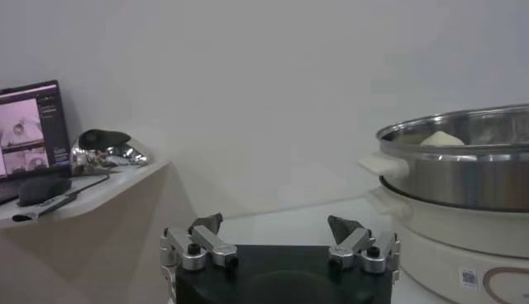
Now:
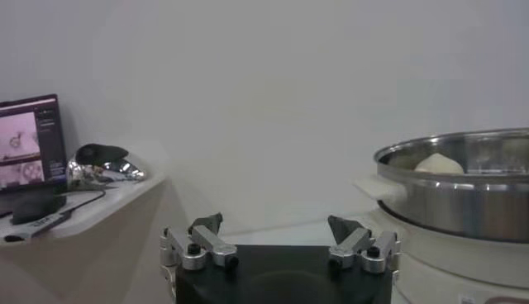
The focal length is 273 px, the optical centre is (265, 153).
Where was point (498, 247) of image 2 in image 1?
[499, 217]
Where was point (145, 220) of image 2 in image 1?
[149, 204]
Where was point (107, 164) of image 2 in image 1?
[109, 149]
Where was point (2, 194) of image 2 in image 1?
[8, 181]
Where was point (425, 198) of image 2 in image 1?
[427, 172]
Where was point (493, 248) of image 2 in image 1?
[494, 218]
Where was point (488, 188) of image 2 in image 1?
[491, 159]
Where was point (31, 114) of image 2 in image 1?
[33, 101]
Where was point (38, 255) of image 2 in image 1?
[46, 240]
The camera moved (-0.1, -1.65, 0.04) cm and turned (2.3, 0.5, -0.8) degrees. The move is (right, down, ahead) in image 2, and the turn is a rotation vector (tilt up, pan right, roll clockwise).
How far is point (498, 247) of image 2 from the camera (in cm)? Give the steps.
Match in image 1: (499, 217)
Lens distortion: small
Corrected for the turn = (499, 217) rotated by (-2.3, -0.5, 0.8) degrees = (496, 231)
Disparity in y = 231 - 247 = -16 px
Pixels from centre = 231 - 153 = 78 px
Depth = (focal length * move down - pixels from centre * move ahead) / disparity = (273 * (-1.65) - 78 * 0.04) / (-16) = (-450.45 - 3.12) / (-16) = -453.57 / (-16) = 28.3 cm
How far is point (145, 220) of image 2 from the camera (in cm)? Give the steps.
Match in image 1: (149, 204)
Lens distortion: small
Corrected for the turn = (149, 204) rotated by (-2.3, -0.5, 0.8) degrees = (144, 214)
Disparity in y = 214 - 220 = -6 px, too small to triangulate
Estimated depth ~ 77.8 cm
